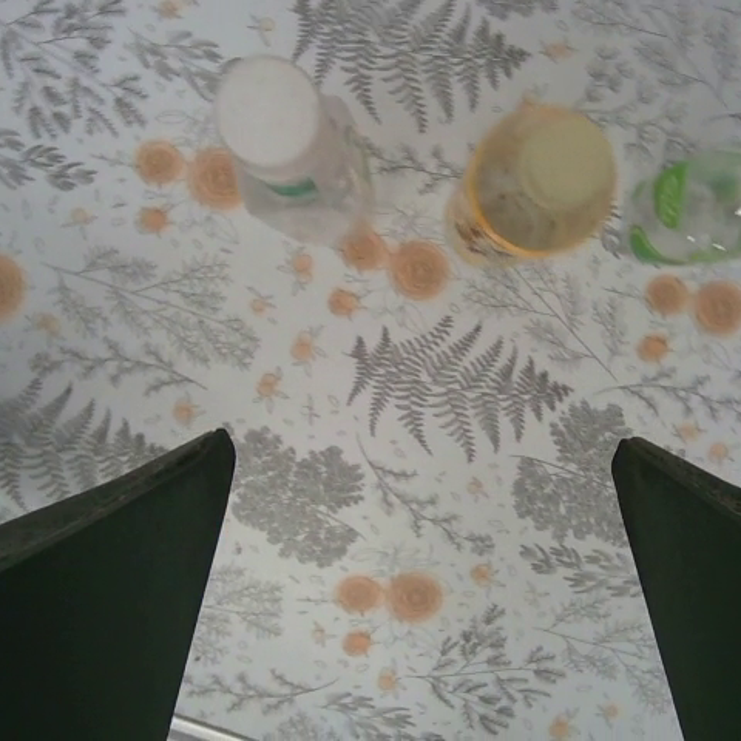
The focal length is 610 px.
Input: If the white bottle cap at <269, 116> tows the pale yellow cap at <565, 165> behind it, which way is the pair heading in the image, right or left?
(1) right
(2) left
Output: 2
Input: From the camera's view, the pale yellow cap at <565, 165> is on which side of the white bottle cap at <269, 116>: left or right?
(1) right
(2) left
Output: 1
